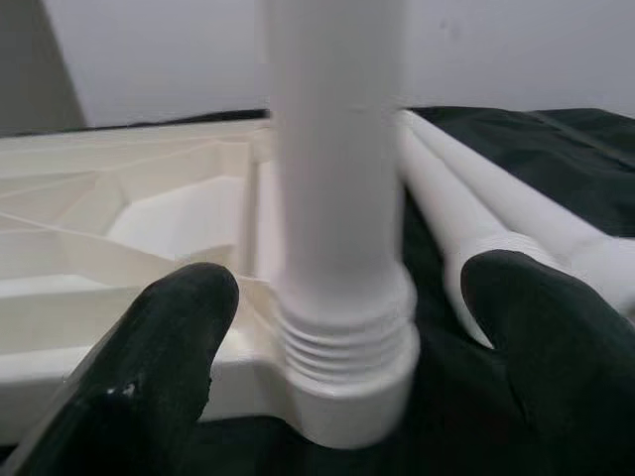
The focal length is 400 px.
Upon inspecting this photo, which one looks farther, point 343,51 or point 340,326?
point 340,326

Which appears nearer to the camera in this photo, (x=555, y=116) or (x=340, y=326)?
(x=340, y=326)

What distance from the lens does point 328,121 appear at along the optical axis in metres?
0.09

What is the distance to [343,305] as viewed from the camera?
11.3 centimetres

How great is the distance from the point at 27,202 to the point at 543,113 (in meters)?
0.49

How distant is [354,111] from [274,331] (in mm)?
79

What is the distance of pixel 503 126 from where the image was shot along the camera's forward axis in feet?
1.30

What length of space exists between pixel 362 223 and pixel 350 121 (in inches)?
1.05

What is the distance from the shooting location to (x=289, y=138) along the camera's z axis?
0.10 meters

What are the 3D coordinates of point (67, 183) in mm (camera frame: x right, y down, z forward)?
(-185, -36, 301)

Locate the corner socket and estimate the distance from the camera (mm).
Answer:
[346, 382], 122 mm

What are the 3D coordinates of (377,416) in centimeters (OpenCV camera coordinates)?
(1.8, 5.7, 12.5)

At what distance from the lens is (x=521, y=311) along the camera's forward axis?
0.08 meters

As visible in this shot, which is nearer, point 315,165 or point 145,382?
point 145,382

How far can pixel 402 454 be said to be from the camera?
0.397ft

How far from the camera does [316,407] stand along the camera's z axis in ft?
0.41

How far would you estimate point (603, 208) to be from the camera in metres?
0.24

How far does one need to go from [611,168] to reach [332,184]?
0.941 feet
